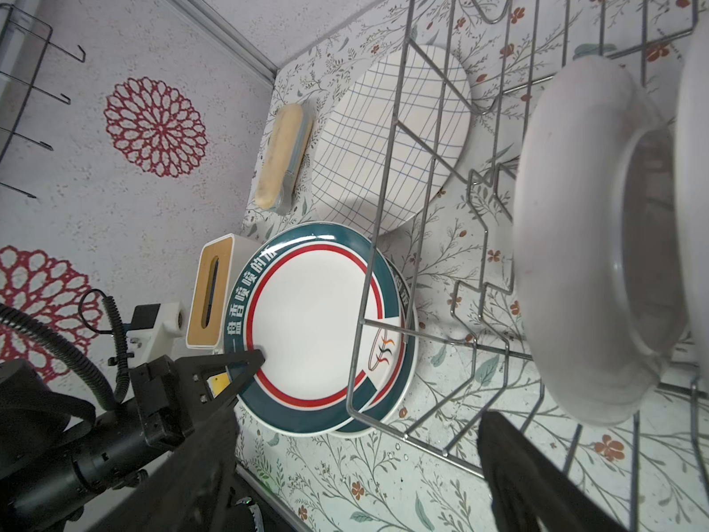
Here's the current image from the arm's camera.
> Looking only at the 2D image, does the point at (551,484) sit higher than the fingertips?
No.
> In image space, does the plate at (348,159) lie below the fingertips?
No.
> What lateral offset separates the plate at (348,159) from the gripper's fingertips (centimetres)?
It comes to 1.0 cm left.
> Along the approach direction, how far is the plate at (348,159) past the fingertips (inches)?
Around 15.5 in forward.
